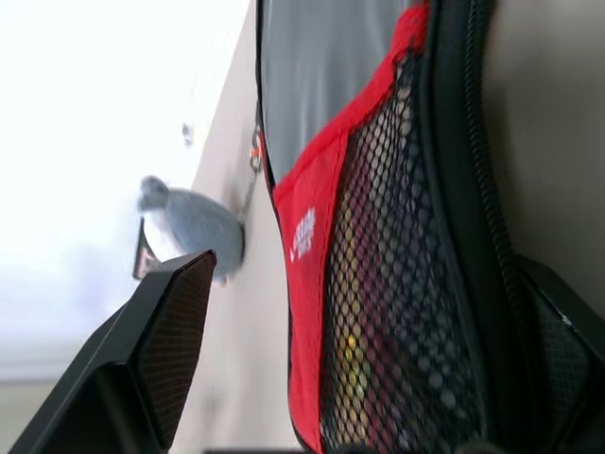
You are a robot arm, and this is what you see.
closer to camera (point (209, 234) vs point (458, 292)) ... point (458, 292)
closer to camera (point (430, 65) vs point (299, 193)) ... point (430, 65)
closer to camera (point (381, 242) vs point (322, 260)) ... point (381, 242)
